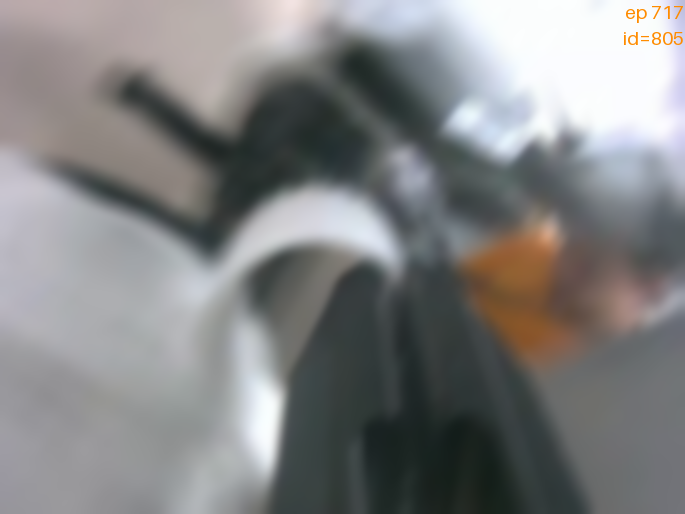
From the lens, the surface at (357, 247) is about 3in away.
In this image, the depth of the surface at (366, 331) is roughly 3in.
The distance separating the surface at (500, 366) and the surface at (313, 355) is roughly 1in.
